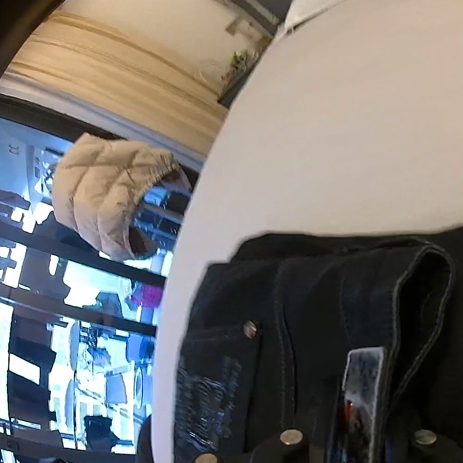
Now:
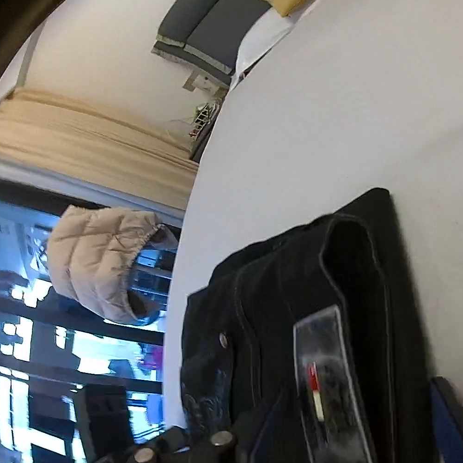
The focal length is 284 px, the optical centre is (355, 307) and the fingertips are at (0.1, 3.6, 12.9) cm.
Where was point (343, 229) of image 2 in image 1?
[427, 261]
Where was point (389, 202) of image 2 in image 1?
out of view
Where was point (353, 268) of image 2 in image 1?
[416, 308]
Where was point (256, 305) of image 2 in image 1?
[300, 308]
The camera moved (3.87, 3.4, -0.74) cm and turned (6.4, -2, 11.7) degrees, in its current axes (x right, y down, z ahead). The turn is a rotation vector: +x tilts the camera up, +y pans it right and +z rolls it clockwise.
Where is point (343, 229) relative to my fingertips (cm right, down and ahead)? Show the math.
In image 1: (427, 261)
Lens distortion: small
Corrected for the turn = (427, 261) rotated by (-6.4, 2, -11.7) degrees = (429, 278)
Parallax in x = 429 − 343 = 86 px
Pixels from centre = 429 − 355 = 74 px
Depth = (focal length × move right − pixels from centre × move ahead) ÷ parallax = (284 × 3.87 − 74 × (-0.74)) ÷ 86 = (1099.08 − (-54.76)) ÷ 86 = 1153.84 ÷ 86 = 13.4 cm
Right of the camera = (x − centre x) × depth ÷ focal length = (343 − 355) × 13.4 ÷ 284 = -0.6 cm
Down from the camera = (y − centre y) × depth ÷ focal length = (229 − 307) × 13.4 ÷ 284 = -3.7 cm
From the fingertips = (right, down, depth) − fingertips = (-0.6, -3.7, 13.4) − (0.1, 3.6, 12.9) = (-0.7, -7.3, 0.5) cm
If I closed now, would that point be between the fingertips? no
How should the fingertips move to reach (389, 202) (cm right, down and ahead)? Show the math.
In image 1: out of view, so can't triangulate
Estimated depth ≈ 15.6 cm
Right of the camera ≈ 2.0 cm
Down from the camera ≈ -6.1 cm
From the fingertips = (right, down, depth) − fingertips = (2.0, -6.1, 15.6) − (0.1, 3.6, 12.9) = (1.9, -9.7, 2.7) cm
If I closed now, would that point be between the fingertips? no
